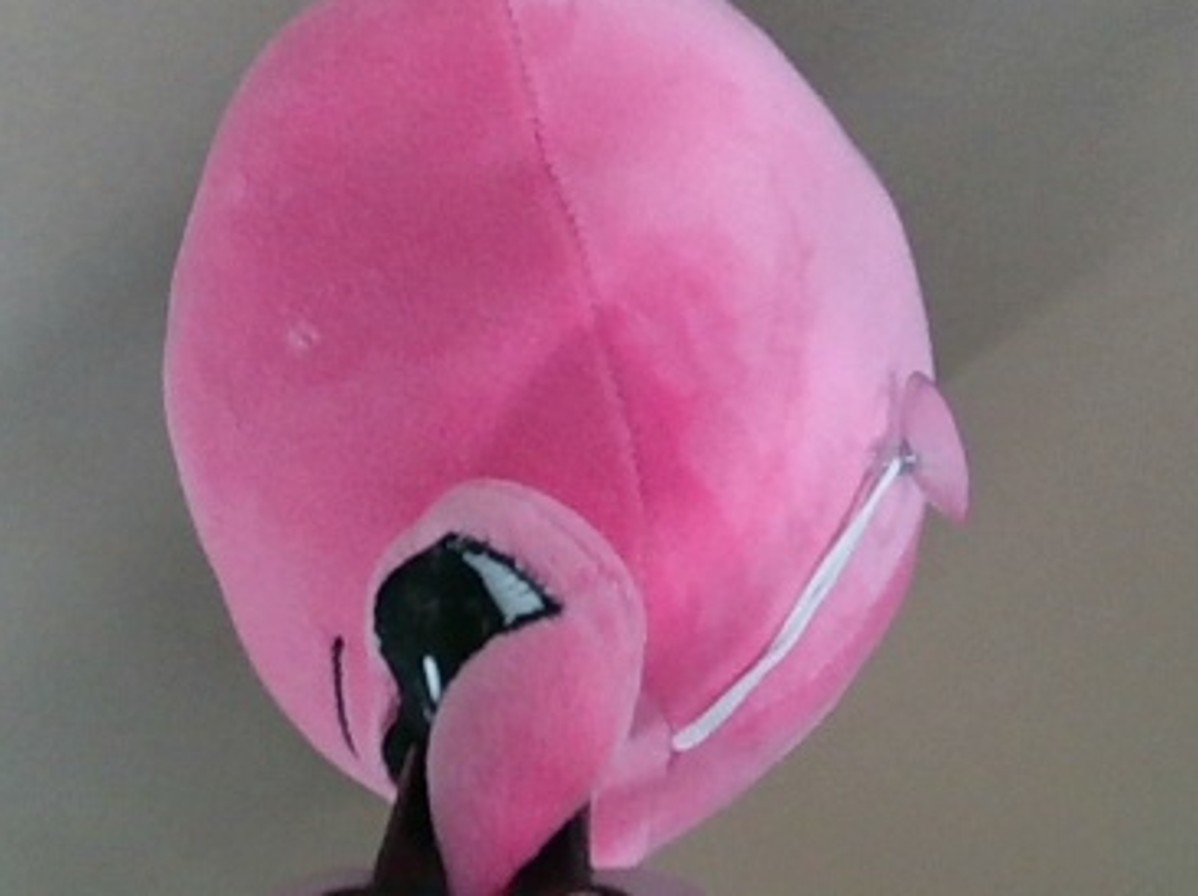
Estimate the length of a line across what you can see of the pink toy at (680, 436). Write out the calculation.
Physical size ≈ 12.1 cm
Edge pixels: (245, 636), (925, 324)
Size in pixels = √((925 − 245)² + (636 − 324)²) = 748 px
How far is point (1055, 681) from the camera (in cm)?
41.0
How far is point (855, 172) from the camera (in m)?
0.206
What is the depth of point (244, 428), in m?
0.193
